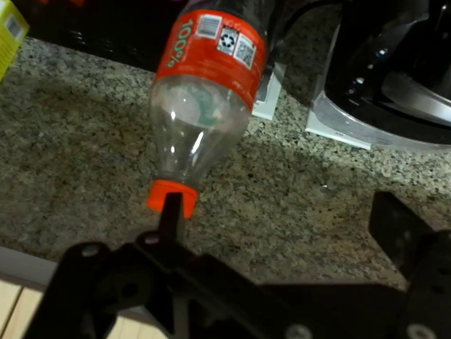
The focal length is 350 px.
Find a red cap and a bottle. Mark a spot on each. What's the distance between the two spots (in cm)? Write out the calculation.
Red cap: pixel (161, 186), depth: about 21.3 cm
Bottle: pixel (207, 78), depth: about 21.1 cm
Difference across the image: about 7.1 cm
Depth difference = 21.3 - 21.1 = 0.2 cm
Total distance = sqrt(difference across the image^2 + depth difference^2) = sqrt(7.1^2 + 0.2^2) = 7.1 cm
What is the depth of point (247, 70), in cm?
22.6
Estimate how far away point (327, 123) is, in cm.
49.2
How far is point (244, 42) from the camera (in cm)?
22.6
